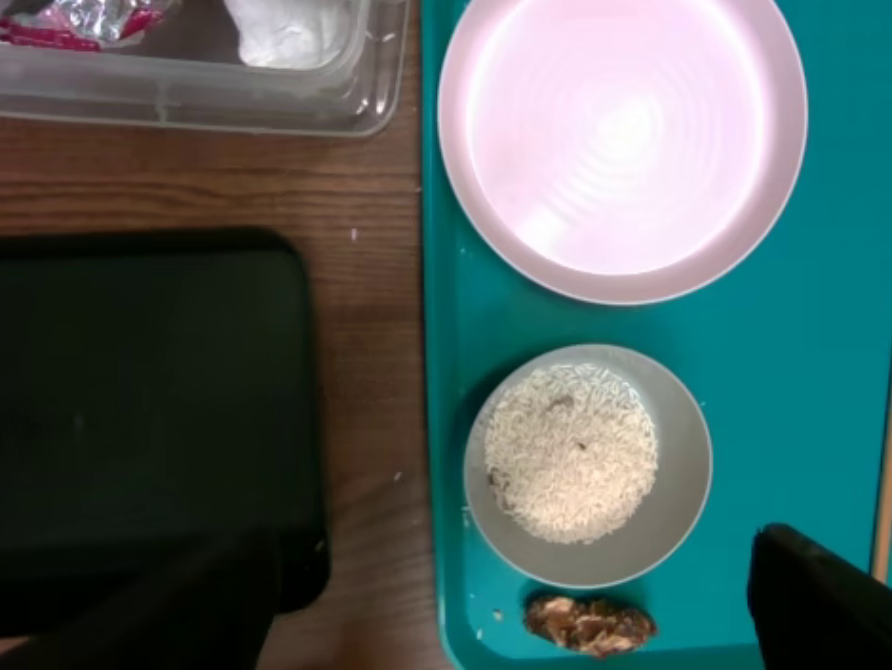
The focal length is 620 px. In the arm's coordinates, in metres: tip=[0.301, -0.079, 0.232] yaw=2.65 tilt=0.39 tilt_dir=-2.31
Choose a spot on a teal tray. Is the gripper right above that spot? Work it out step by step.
Teal tray: at (775, 339)
Going straight down, the gripper lands at: (470, 356)
Error right in the picture ≈ 0.169 m
Error up in the picture ≈ 0.009 m
Picture right, in the arm's axes = (cos(yaw), sin(yaw)) = (cos(2.65), sin(2.65)) = (-0.882, 0.472)
Picture up, in the arm's axes = (-sin(yaw), cos(yaw)) = (-0.472, -0.882)
Move = error right · picture right + error up · picture up = 0.169 · (-0.882, 0.472) + 0.009 · (-0.472, -0.882) = (-0.153, 0.072) m
New position = tip + move = (0.301, -0.079) + (-0.153, 0.072) = (0.148, -0.007) m
Distance to move = √((-0.153)² + 0.072²) = 0.169 m
Lined up (within 0.02 m)? 0.169 ≥ 0.02, so no
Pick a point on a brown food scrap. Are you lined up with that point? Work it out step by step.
Brown food scrap: at (598, 629)
Going straight down, the gripper lands at: (470, 356)
Error right in the picture ≈ 0.068 m
Error up in the picture ≈ -0.146 m
Picture right, in the arm's axes = (cos(yaw), sin(yaw)) = (cos(2.65), sin(2.65)) = (-0.882, 0.472)
Picture up, in the arm's axes = (-sin(yaw), cos(yaw)) = (-0.472, -0.882)
Move = error right · picture right + error up · picture up = 0.068 · (-0.882, 0.472) + (-0.146) · (-0.472, -0.882) = (0.009, 0.161) m
New position = tip + move = (0.301, -0.079) + (0.009, 0.161) = (0.310, 0.082) m
Distance to move = √(0.009² + 0.161²) = 0.161 m
Lined up (within 0.02 m)? 0.161 ≥ 0.02, so no
